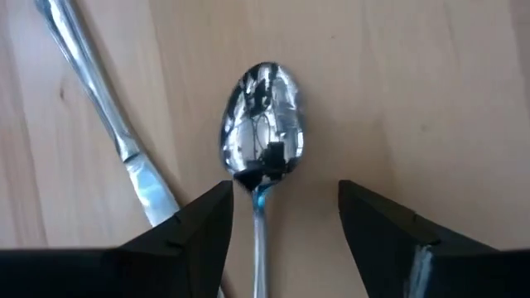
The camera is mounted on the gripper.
the spoon @ (262, 127) horizontal side vs hand: Left
measured depth of the spoon @ (262, 127): 106 mm
